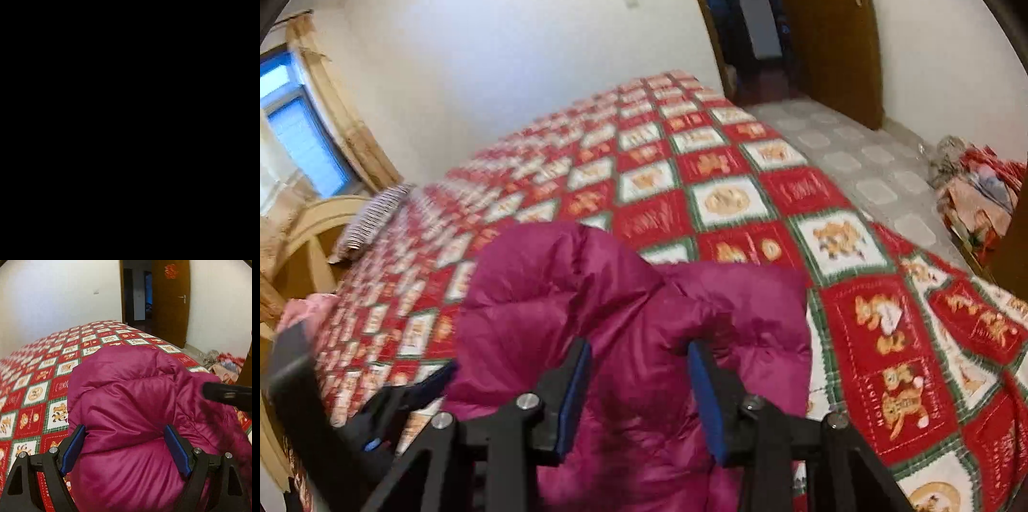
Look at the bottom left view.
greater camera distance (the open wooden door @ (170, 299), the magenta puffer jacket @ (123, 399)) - the open wooden door
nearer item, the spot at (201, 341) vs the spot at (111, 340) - the spot at (111, 340)
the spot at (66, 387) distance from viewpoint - 283 millimetres
